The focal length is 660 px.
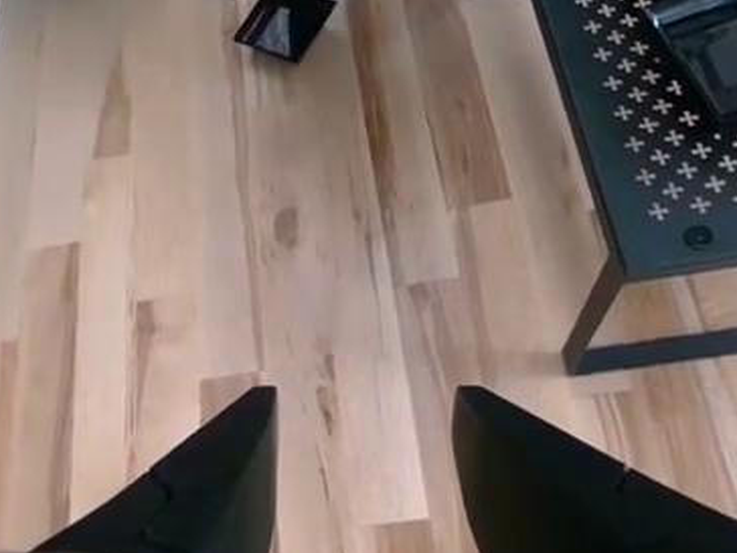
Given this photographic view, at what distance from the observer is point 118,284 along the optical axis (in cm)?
45.1

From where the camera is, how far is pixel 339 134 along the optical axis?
0.484 m

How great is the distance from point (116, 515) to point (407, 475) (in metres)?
0.338

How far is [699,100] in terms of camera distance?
0.911ft

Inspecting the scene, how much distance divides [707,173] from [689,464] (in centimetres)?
18.1

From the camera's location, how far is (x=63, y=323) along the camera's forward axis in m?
0.443

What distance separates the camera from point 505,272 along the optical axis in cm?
42.8

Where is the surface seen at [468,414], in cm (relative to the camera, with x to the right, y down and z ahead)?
(1.5, 2.0, 9.7)

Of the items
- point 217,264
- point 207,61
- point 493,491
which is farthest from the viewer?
point 207,61

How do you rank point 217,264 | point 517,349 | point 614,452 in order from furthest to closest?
1. point 217,264
2. point 517,349
3. point 614,452

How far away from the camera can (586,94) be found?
0.960ft

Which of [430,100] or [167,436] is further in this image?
[430,100]

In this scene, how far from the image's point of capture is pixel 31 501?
394mm

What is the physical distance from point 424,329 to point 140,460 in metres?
0.197

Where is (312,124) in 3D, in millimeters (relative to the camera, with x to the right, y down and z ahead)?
(-42, -113, 490)

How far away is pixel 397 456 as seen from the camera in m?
0.387

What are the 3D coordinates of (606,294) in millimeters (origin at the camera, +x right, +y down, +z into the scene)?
(103, 8, 295)

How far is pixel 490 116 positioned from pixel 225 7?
245 millimetres

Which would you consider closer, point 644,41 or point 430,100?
point 644,41

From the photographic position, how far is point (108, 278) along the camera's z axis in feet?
1.490

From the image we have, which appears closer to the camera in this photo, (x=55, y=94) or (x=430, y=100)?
(x=430, y=100)

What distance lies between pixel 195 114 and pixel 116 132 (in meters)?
0.066

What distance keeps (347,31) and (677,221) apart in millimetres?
338
